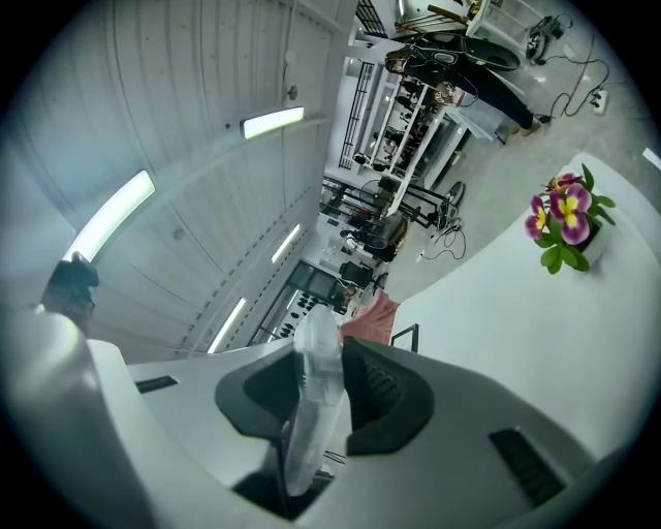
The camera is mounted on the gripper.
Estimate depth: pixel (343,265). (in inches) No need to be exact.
160
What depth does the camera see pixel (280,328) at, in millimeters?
3996
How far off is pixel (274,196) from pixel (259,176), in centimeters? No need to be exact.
72
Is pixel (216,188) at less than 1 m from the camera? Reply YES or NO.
NO.
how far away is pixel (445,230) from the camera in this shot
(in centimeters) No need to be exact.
184
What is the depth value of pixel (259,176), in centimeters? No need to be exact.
226
